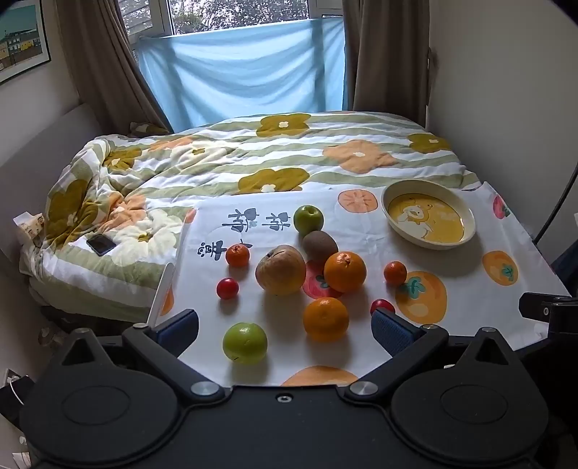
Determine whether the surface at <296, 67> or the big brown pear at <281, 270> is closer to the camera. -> The big brown pear at <281, 270>
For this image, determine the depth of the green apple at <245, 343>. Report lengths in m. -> 0.304 m
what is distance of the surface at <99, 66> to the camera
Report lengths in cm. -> 108.6 cm
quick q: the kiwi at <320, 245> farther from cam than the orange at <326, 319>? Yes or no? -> Yes
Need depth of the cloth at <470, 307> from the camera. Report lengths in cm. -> 34.2 cm
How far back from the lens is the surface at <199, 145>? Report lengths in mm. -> 1185 mm
